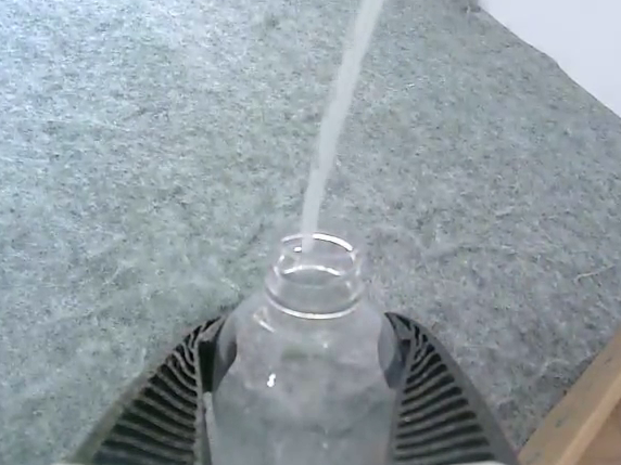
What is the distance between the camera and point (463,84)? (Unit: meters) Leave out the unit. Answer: 0.371
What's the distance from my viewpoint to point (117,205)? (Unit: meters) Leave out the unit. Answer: 0.265
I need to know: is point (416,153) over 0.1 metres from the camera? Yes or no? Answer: yes
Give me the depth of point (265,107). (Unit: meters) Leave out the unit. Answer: 0.323
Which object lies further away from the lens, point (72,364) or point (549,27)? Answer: point (549,27)
